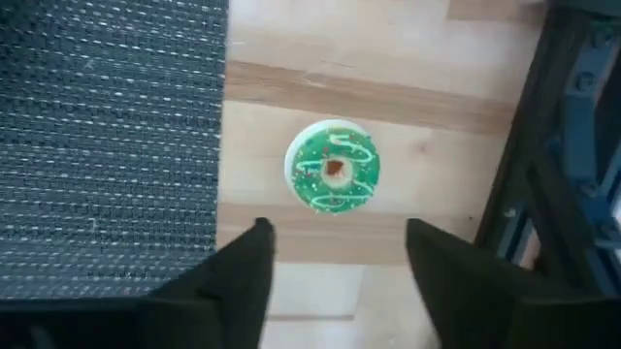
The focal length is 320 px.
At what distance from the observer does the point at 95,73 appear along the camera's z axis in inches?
5.56

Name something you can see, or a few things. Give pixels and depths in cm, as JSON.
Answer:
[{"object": "black frame rail", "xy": [557, 145], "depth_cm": 16.1}, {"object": "small green donut", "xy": [334, 178], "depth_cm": 16.1}, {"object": "dark mat", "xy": [107, 145], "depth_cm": 15.2}]

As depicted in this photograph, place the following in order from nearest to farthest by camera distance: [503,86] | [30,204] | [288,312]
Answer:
[30,204]
[503,86]
[288,312]

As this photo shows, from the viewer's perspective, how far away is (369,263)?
201 millimetres

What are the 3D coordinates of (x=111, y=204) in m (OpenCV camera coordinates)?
(-0.103, 0.014, 0.161)

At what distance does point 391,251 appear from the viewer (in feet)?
0.659

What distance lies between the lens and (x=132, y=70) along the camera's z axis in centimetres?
14.3

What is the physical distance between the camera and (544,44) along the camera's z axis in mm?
167

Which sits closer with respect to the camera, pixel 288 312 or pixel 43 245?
pixel 43 245

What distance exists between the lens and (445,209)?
19.8 cm

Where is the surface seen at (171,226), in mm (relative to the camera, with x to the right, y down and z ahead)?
(-76, 27, 171)

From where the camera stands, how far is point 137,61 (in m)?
0.143

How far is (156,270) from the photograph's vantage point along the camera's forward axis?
0.584 ft

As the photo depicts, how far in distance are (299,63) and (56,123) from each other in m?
0.117

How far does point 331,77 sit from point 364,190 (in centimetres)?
6.0

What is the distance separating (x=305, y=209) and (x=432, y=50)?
4.30 inches

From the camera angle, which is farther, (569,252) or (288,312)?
(288,312)

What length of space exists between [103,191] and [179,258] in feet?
0.173
